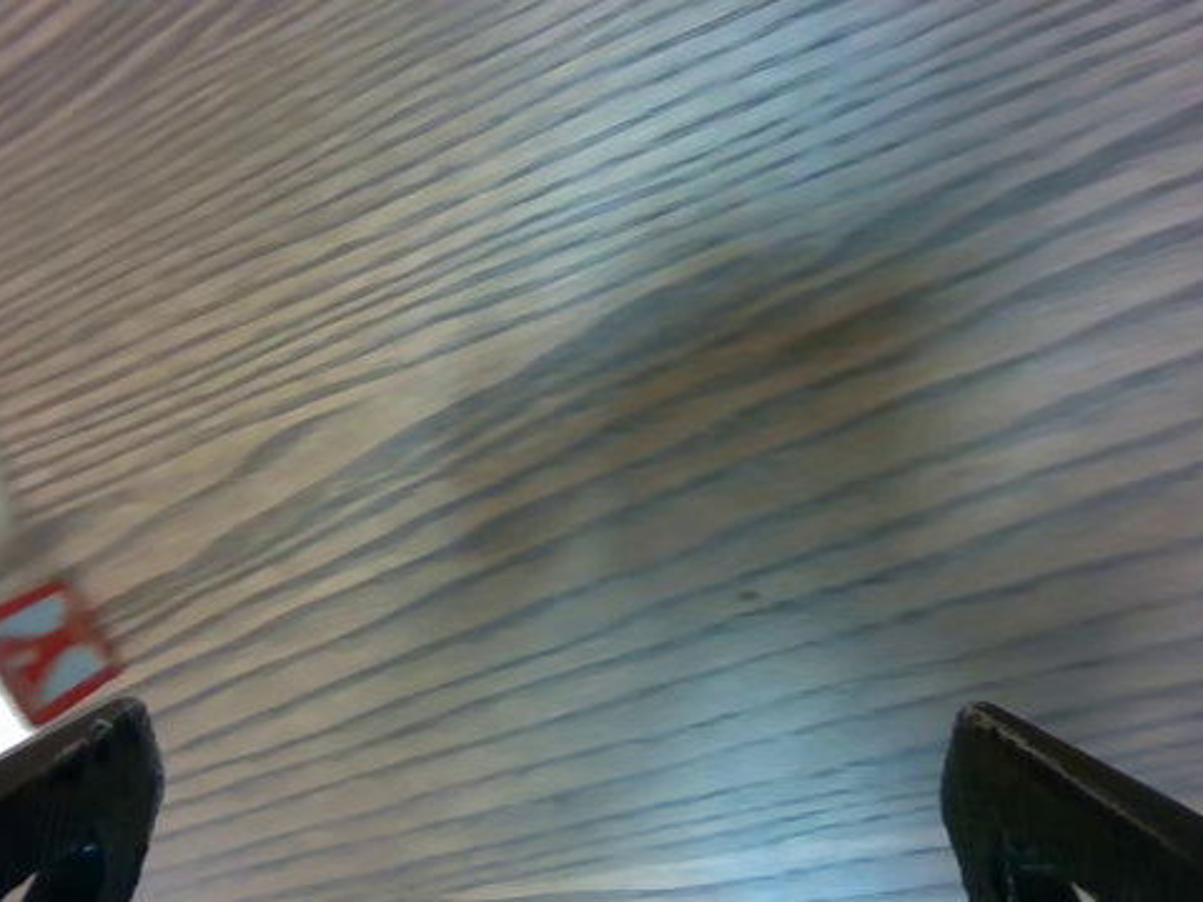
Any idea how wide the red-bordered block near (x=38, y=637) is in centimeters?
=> 2.4 centimeters
